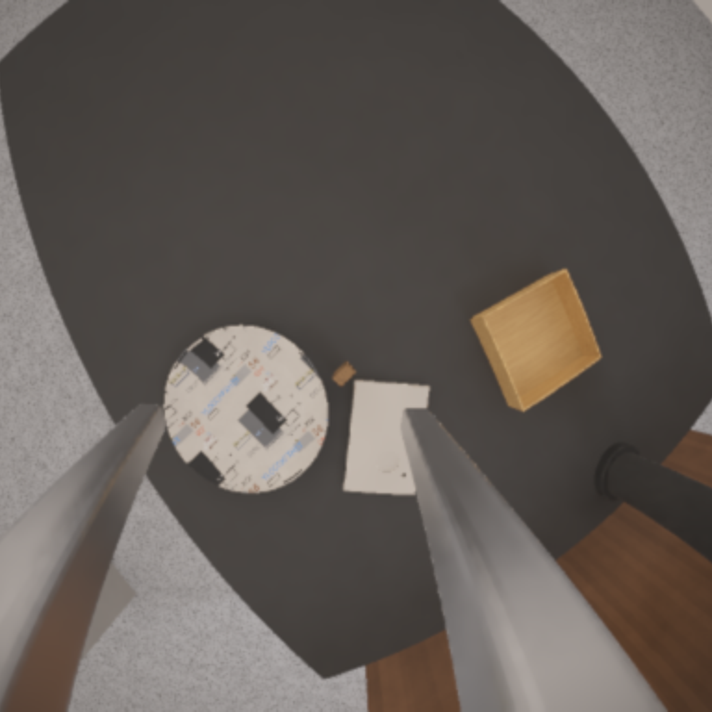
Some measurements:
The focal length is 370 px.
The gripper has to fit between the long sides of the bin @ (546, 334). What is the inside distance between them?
12 centimeters.
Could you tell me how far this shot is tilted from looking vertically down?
3°.
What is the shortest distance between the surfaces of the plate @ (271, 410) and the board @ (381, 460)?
3 centimeters.
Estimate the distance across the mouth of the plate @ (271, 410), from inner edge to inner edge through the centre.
20 centimeters.
